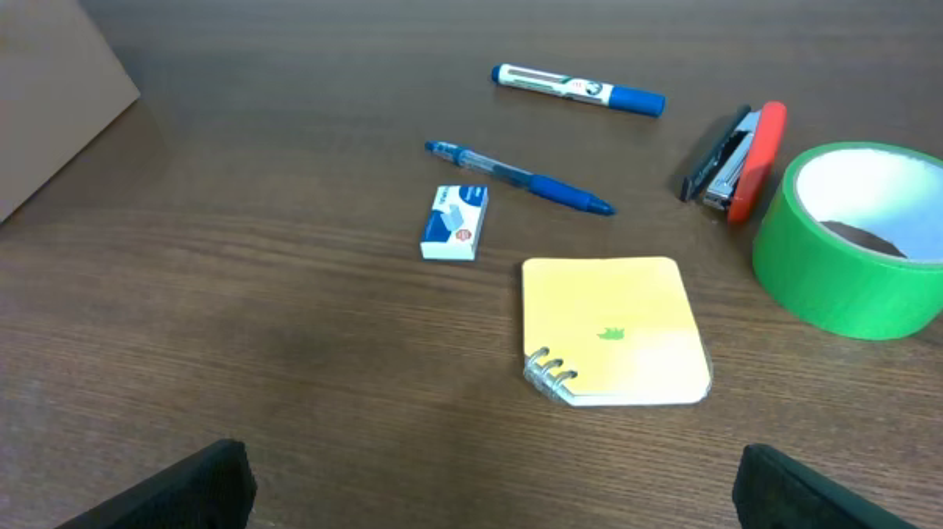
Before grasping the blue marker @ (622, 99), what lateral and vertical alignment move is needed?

Jog 3.6 inches right and 1.5 inches up.

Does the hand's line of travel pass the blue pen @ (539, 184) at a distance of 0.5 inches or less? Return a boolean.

False

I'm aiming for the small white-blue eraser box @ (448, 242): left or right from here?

The small white-blue eraser box @ (448, 242)? left.

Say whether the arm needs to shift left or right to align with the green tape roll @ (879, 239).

Right, no doubt.

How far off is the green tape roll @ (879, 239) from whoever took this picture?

Somewhere near 11.0 inches.

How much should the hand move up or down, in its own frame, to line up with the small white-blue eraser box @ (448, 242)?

The gripper should go 1.1 inches down.

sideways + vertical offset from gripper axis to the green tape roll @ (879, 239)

The gripper should go 8.4 inches right and 1.0 inches down.

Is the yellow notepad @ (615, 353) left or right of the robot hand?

Right, that's it.

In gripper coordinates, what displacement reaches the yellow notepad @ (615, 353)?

The TCP reaches the yellow notepad @ (615, 353) after a tool-frame translation of 2.1 inches right, 2.2 inches down and 5.0 inches forward.

